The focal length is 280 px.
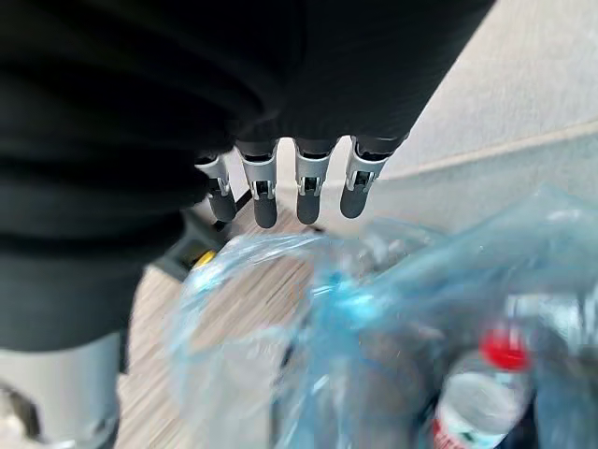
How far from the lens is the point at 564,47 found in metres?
0.13

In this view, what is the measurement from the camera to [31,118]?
4.2 centimetres

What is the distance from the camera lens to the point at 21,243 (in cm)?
6.2

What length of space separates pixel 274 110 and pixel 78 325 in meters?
0.09

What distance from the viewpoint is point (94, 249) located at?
0.07m

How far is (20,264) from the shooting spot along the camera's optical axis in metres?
0.07

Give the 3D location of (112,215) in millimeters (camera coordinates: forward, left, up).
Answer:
(62, 39, 5)

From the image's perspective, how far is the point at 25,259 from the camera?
2.57 inches

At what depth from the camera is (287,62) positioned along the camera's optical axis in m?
0.06

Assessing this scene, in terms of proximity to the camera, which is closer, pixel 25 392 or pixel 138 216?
pixel 138 216

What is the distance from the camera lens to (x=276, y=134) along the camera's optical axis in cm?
8.2

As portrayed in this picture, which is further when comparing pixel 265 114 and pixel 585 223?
pixel 585 223

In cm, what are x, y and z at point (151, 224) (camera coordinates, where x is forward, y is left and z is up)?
(7.3, 3.6, 0.3)

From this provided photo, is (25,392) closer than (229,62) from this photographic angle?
No

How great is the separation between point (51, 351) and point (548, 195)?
27.1cm

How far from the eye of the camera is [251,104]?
0.06 m

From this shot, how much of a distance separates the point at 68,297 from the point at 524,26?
0.23 meters

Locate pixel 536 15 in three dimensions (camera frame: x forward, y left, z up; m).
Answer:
(0.136, -0.124, 0.111)

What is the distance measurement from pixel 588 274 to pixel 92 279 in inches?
12.08

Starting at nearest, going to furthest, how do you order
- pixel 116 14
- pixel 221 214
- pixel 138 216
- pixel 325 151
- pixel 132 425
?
1. pixel 116 14
2. pixel 138 216
3. pixel 325 151
4. pixel 221 214
5. pixel 132 425

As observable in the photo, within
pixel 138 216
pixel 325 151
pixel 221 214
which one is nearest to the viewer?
pixel 138 216

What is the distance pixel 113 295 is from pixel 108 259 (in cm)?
2.1

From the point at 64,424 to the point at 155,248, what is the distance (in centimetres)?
14.8
